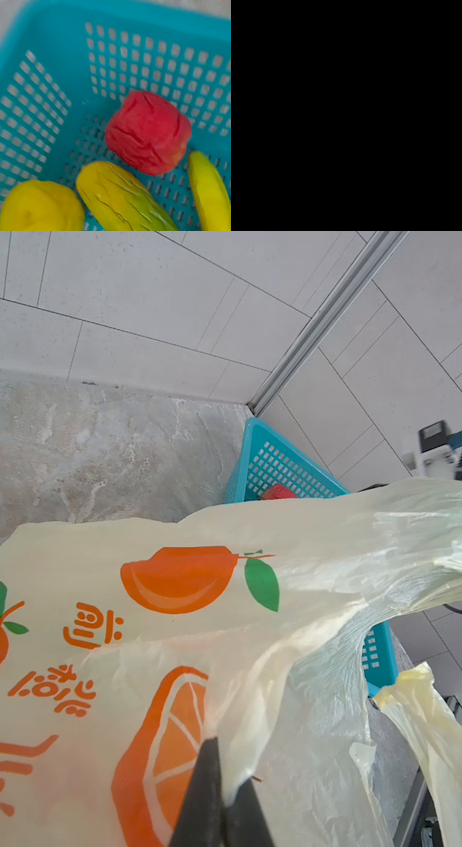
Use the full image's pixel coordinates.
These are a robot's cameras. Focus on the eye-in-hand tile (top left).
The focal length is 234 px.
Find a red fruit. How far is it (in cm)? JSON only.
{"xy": [147, 132], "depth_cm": 18.9}
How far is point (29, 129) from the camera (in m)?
0.22
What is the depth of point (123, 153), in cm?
21.0
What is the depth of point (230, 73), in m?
0.18
